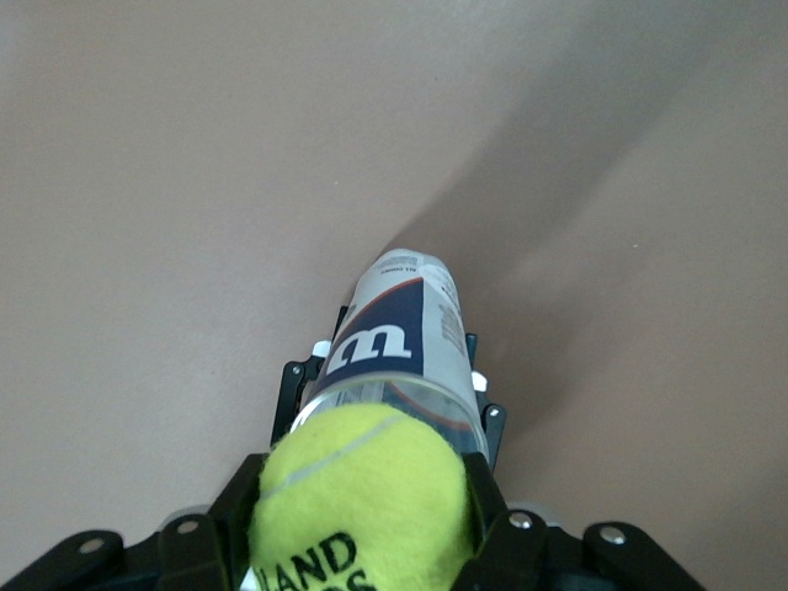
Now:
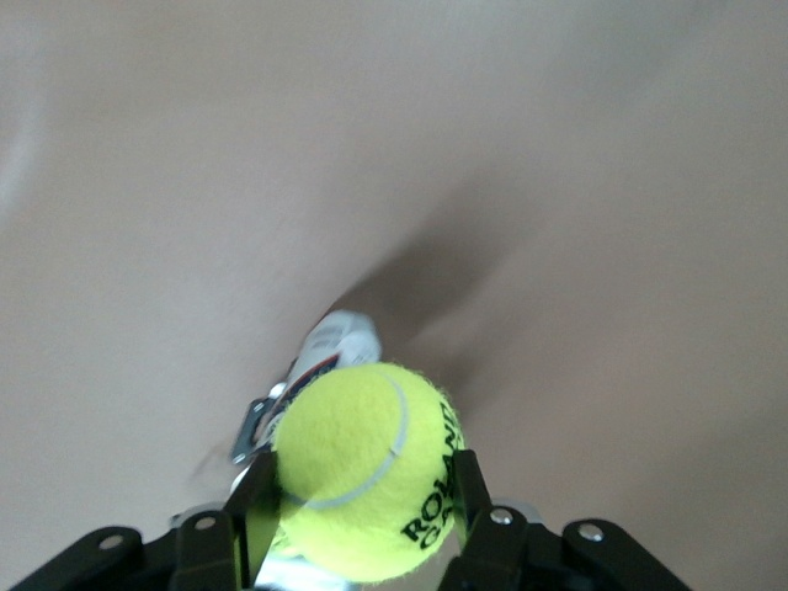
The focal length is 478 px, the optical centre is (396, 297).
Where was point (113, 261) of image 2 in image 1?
[103, 199]
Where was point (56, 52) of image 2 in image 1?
out of view
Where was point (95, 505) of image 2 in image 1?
hidden
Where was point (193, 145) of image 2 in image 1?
[215, 24]
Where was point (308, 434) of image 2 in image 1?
moved
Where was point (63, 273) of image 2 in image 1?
[34, 222]
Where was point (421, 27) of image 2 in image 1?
out of view
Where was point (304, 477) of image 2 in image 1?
moved
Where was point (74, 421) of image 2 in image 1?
[45, 438]
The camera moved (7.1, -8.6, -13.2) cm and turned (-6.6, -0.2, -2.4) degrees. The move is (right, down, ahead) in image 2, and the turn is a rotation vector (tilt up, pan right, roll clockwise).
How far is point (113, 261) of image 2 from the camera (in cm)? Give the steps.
In image 1: (103, 199)
Lens distortion: small
Without the rotation = (103, 199) rotated by (6.6, 0.2, 2.4) degrees = (101, 128)
Shift in y = 128 - 261 = -133 px
Pixels from centre = 128 - 297 = -169 px
Depth = (focal length × move down - pixels from centre × move ahead) / shift = (478 × (-8.6) - (-169) × (-13.2)) / (-133) = (-4110.8 - 2230.8) / (-133) = -6341.6 / (-133) = 47.7 cm
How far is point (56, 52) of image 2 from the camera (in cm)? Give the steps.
In image 1: out of view, so can't triangulate
Estimated depth ≈ 39.6 cm
